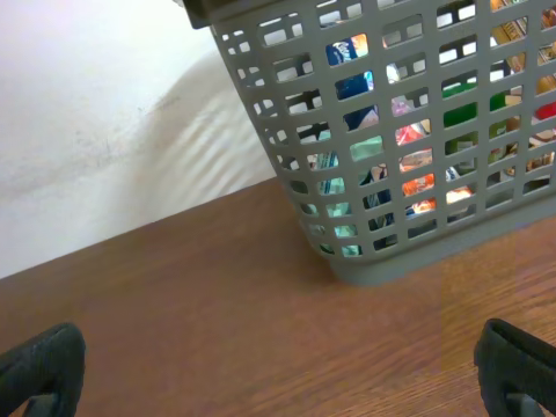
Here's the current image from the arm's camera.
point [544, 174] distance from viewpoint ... 12.4 inches
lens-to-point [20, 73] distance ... 20.1 inches
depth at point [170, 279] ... 18.4 inches
